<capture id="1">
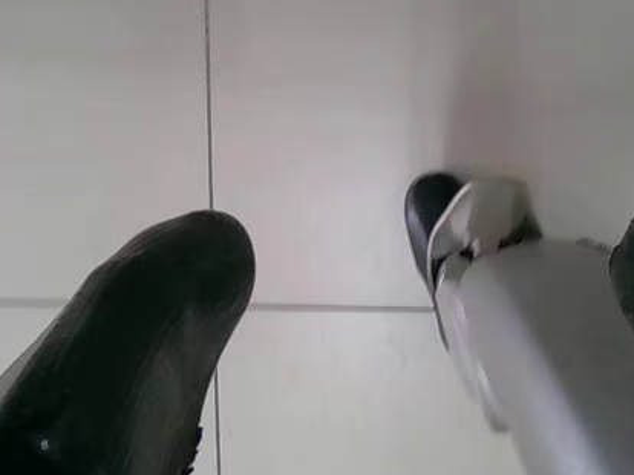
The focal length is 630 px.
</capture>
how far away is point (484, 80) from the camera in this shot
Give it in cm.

~59.8 centimeters

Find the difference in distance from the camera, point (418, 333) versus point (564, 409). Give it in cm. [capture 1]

~52.3 centimeters

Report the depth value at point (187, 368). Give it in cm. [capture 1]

~8.0 centimeters

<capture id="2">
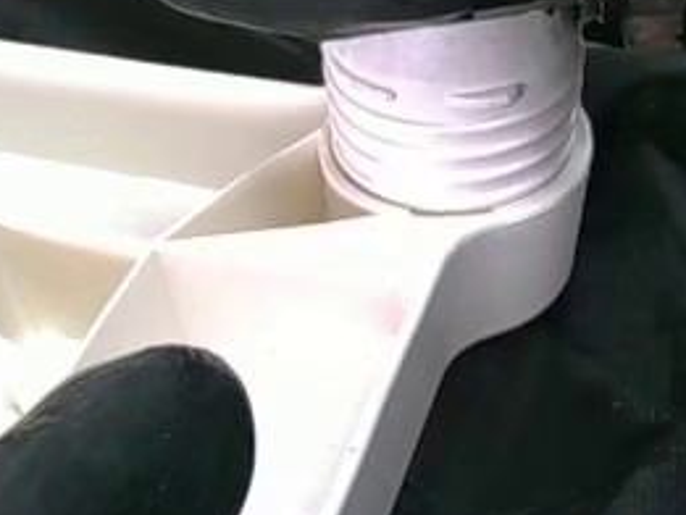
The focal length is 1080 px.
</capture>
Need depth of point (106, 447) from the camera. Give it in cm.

~7.8 centimeters

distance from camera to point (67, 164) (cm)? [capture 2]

~26.6 centimeters

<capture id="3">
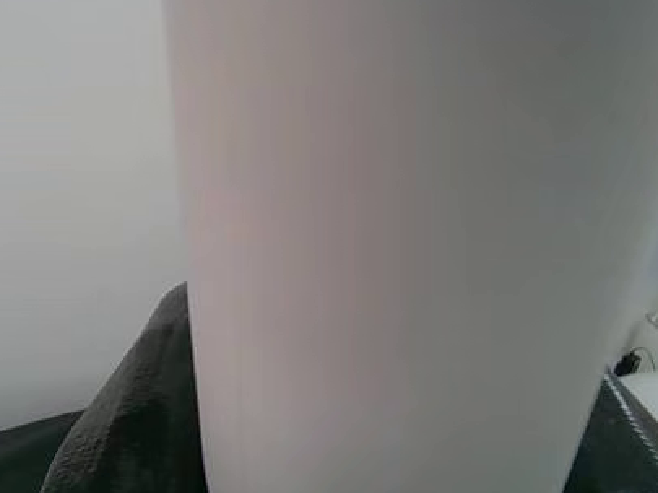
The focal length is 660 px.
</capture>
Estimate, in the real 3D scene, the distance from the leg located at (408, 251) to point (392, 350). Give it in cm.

~0.9 centimeters

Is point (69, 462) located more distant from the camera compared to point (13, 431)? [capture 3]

no

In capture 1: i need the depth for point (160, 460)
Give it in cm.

~7.3 centimeters

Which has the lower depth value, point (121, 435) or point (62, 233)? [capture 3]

point (121, 435)

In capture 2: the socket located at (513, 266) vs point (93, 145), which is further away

point (93, 145)

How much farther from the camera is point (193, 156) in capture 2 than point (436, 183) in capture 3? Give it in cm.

19.9 centimeters

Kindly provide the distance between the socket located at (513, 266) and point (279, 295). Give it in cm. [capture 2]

~4.6 centimeters

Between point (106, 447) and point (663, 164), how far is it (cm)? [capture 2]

~20.4 centimeters

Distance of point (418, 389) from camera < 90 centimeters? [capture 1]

yes

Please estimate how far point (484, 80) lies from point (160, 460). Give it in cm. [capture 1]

~58.7 centimeters

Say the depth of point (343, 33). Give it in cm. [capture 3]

~4.9 centimeters

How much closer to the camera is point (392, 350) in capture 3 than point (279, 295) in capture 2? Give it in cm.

15.0 centimeters

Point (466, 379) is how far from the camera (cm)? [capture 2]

~21.1 centimeters

